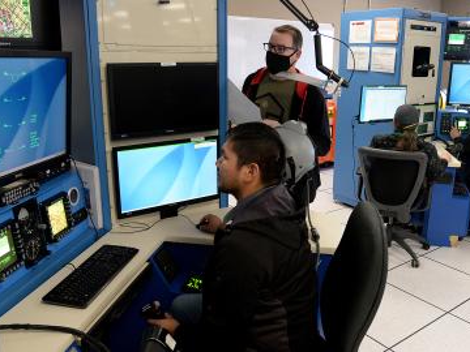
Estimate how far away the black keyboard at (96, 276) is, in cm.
158.1
